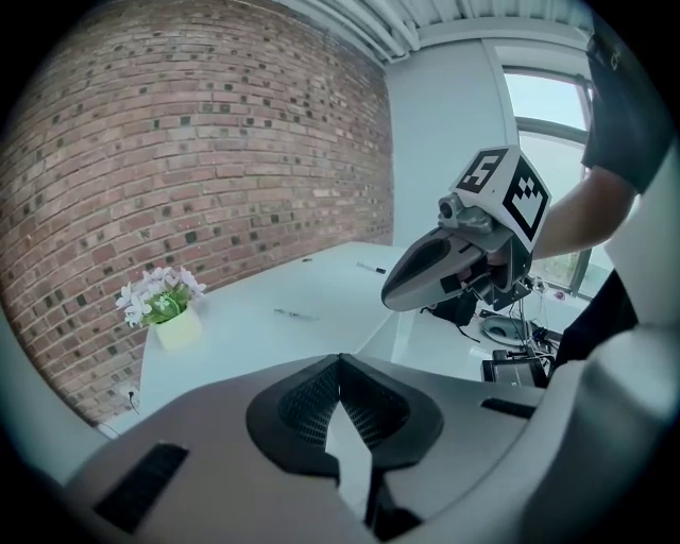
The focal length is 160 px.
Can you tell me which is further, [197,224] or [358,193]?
[358,193]

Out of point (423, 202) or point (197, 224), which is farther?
point (423, 202)

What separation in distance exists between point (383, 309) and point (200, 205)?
0.776 m

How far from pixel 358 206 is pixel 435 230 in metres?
1.141

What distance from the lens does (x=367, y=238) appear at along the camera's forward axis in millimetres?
1402

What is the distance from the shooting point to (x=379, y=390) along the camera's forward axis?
0.228 feet

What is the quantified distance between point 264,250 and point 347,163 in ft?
2.780

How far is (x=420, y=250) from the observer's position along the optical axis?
0.174m

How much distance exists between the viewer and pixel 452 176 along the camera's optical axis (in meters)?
1.173

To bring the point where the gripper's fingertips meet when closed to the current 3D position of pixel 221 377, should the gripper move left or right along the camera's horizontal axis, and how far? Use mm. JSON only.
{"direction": "left", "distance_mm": 242}

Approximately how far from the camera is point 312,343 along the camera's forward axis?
33.9 centimetres

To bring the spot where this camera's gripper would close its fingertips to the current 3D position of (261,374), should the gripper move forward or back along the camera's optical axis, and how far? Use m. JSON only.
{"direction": "back", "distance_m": 0.035}

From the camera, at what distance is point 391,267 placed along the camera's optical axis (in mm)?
717

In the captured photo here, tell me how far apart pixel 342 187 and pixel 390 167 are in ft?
2.650

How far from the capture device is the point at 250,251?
0.704 m

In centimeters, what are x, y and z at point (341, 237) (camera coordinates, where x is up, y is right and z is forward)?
(25.8, 1.3, 115.3)

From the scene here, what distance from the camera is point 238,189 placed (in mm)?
593

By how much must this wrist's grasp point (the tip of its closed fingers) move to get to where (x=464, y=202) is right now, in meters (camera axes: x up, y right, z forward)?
(0.125, 0.118, 0.021)

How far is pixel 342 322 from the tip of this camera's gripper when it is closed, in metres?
0.300

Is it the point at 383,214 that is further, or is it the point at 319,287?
the point at 383,214

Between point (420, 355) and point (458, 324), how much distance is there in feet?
1.836

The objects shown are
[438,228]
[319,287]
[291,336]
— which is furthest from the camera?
[319,287]

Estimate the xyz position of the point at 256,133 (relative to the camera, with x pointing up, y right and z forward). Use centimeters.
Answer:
(65.0, -38.6, 55.9)

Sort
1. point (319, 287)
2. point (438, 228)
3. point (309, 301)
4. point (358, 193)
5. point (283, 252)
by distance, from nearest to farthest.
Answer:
point (438, 228), point (309, 301), point (319, 287), point (283, 252), point (358, 193)

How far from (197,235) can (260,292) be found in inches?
14.31

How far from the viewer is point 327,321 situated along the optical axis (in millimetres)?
408

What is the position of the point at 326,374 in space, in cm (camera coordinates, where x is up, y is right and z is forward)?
(-6.3, -0.8, 9.0)
